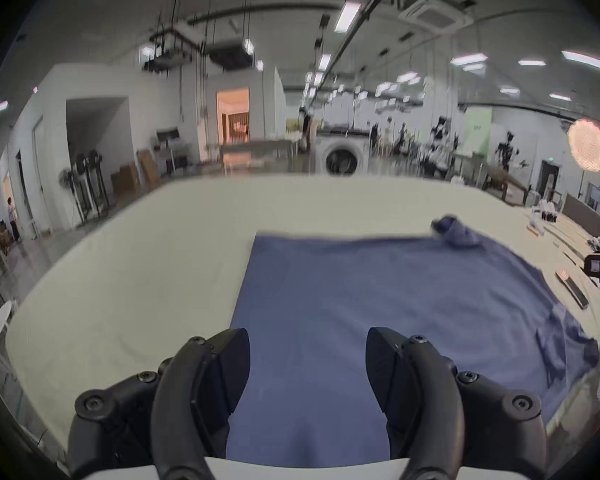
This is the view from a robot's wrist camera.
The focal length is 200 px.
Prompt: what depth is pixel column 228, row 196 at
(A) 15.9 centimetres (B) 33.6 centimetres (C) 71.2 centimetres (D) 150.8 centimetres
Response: C

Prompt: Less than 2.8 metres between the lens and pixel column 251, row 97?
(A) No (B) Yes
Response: A

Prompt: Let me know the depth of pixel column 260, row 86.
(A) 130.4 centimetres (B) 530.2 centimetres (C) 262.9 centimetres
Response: B

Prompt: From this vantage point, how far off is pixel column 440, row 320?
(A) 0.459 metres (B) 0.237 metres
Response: B

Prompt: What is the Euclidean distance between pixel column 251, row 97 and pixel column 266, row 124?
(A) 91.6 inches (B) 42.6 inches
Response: B

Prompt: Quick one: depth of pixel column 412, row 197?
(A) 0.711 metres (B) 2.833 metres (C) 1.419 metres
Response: A

